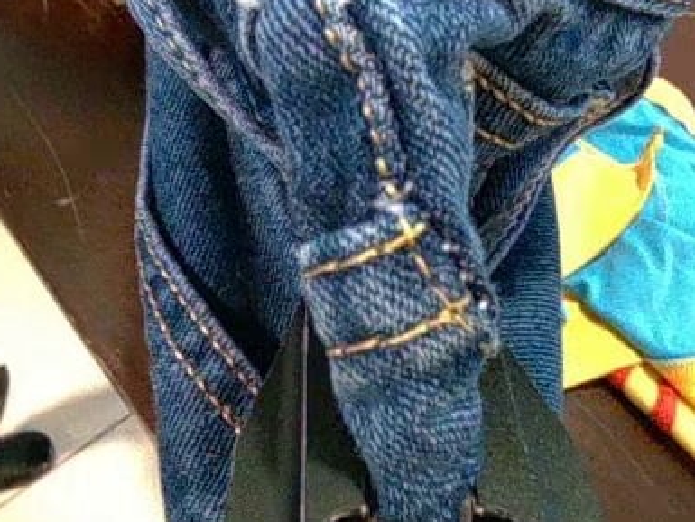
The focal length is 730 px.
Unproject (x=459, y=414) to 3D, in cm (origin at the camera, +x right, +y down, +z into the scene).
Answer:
(1.0, 1.3, 6.7)

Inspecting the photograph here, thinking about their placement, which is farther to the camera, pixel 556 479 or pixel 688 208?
pixel 688 208

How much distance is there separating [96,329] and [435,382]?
0.280 m

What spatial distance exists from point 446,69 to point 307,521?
0.135 ft

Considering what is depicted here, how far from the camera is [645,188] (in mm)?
361

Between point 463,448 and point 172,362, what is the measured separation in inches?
2.60

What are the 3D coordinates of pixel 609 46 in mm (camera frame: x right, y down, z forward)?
(31, -25, 84)

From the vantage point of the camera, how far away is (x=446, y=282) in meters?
0.064

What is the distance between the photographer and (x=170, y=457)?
0.121 metres

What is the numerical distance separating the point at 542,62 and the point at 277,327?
2.35 inches

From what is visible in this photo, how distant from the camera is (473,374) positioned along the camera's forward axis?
0.067m

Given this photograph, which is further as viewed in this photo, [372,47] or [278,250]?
[278,250]

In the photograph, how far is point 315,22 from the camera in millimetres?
61

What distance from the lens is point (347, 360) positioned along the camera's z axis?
0.217 feet

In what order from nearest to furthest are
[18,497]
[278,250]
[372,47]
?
[372,47] < [278,250] < [18,497]

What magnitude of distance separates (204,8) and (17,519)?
3.255ft

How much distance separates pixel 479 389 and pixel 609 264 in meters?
0.287

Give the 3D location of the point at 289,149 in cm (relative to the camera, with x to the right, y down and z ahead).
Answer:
(-0.5, -1.0, 6.6)

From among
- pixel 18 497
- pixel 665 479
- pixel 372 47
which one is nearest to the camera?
pixel 372 47

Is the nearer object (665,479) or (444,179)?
(444,179)

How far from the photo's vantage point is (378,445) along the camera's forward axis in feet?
0.220

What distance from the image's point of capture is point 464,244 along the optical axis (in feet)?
0.210

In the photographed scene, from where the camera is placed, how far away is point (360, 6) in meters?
0.061
